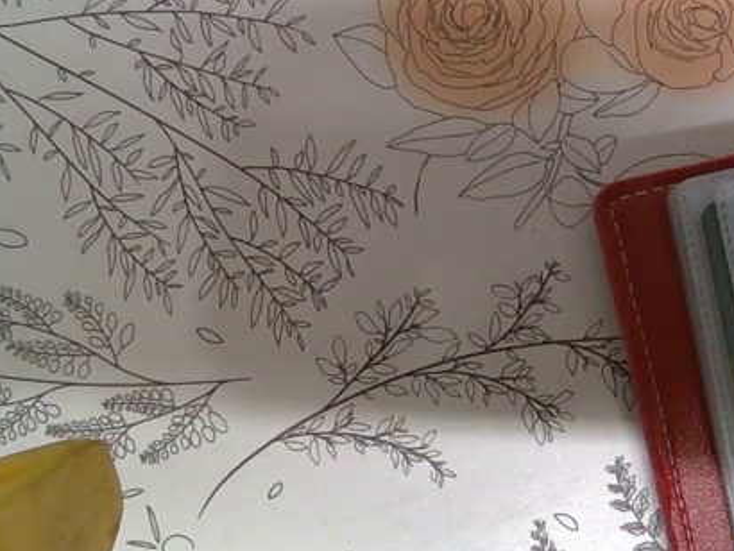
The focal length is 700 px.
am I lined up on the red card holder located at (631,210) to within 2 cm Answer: No
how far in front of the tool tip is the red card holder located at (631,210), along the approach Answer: 5.1 cm along the approach axis.
